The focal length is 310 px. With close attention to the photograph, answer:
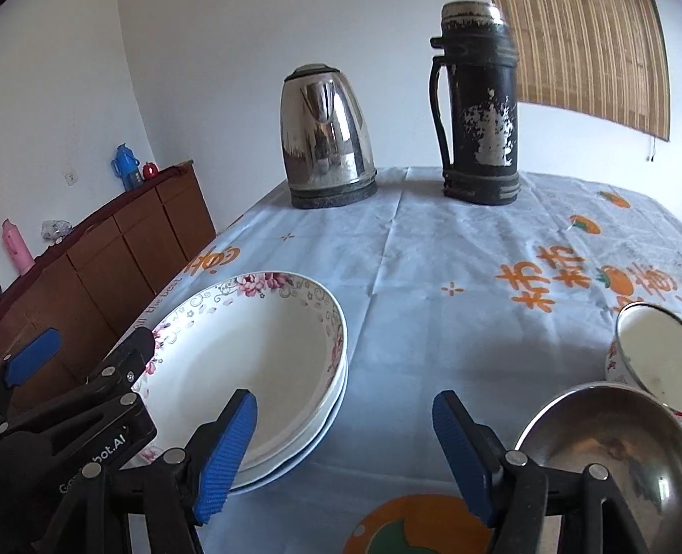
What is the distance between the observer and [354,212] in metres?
0.464

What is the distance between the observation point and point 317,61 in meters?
1.441

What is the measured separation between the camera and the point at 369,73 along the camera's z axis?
141.6 cm

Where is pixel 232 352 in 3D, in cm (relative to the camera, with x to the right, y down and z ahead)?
(-8.7, 5.8, 23.0)

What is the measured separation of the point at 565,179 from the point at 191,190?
7.580 feet

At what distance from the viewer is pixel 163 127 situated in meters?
1.936

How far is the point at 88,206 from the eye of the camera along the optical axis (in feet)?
5.330

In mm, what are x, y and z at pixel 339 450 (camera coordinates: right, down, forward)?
(-1, 106, 168)

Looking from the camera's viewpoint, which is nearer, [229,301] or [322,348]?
[322,348]

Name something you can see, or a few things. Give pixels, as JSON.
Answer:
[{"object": "white enamel bowl", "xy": [661, 360]}, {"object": "steel bowl", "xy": [616, 450]}]

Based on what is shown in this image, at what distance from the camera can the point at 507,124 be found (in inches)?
14.20

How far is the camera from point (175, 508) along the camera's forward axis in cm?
4.8

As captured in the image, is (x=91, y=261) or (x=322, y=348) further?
(x=91, y=261)

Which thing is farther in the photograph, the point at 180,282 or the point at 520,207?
the point at 520,207

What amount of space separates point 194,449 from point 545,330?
0.851ft

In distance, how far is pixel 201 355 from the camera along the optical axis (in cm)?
22.8

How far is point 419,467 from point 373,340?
111 millimetres

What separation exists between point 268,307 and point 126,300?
1864 millimetres
